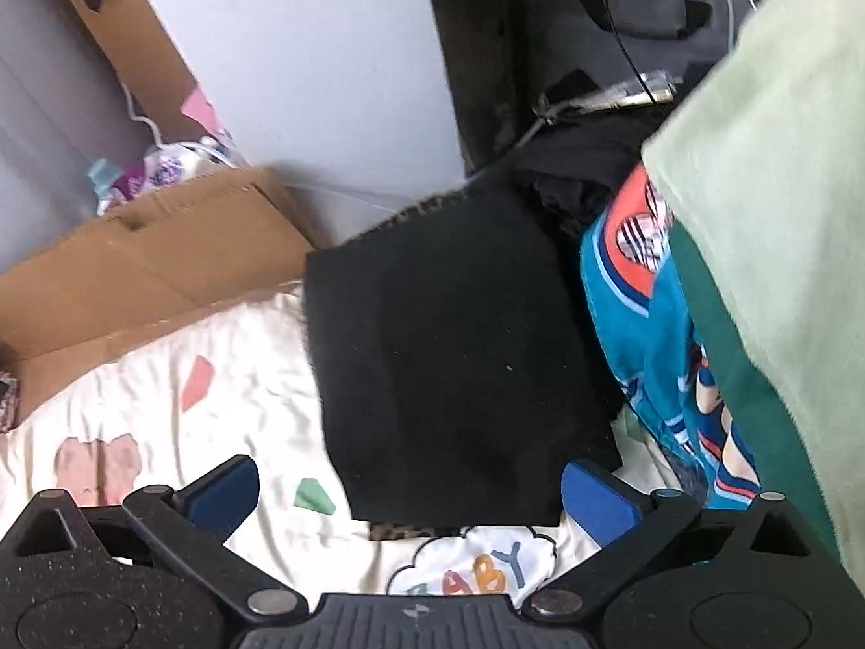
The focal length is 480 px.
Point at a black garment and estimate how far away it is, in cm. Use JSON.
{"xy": [458, 362], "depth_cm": 45.0}
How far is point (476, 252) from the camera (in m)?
0.475
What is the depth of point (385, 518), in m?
0.463
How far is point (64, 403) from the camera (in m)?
0.658
